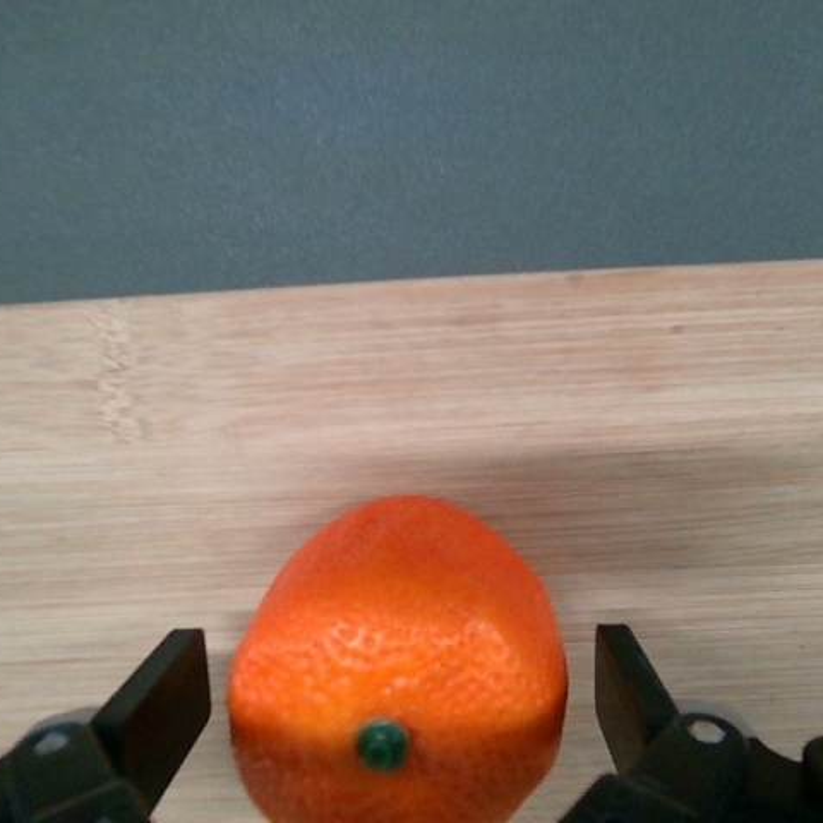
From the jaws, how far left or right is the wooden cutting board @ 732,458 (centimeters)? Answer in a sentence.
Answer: Centering the tool tip on the wooden cutting board @ 732,458 calls for a sideways translation of 7.9 centimeters right.
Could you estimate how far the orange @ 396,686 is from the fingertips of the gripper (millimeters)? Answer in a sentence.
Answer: From the end effector fingertips to the orange @ 396,686 it is 56 millimeters.
